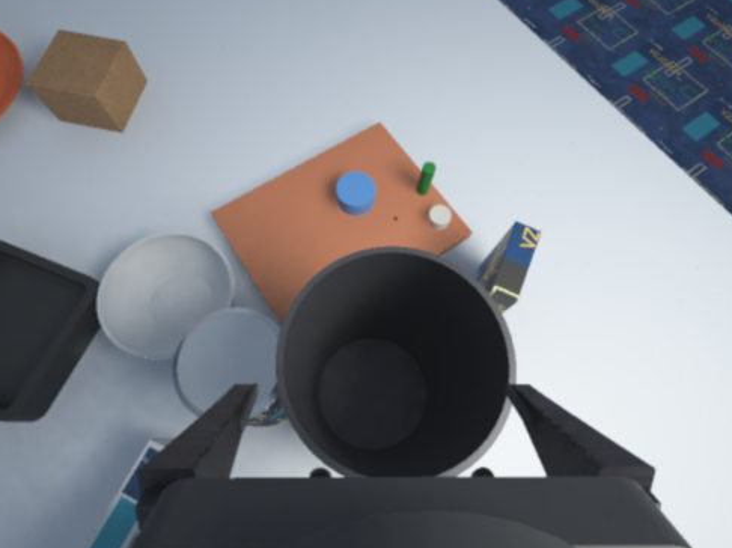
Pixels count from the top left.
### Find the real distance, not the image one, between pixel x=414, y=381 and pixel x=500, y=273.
Approximately 0.12m

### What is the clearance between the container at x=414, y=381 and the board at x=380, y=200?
Approximately 0.02m

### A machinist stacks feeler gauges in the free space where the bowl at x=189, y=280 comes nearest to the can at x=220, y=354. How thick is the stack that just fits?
Approximately 0.02m

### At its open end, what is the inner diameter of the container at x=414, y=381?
Approximately 0.10m

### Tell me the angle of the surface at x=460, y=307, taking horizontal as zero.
Approximately 90 degrees

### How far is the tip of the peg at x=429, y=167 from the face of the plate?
Approximately 0.04m

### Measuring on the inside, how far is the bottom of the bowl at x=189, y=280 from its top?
Approximately 0.03m

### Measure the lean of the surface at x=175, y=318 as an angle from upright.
Approximately 90 degrees

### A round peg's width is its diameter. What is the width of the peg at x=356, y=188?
Approximately 0.04m

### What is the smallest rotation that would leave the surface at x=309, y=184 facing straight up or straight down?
Approximately 0 degrees

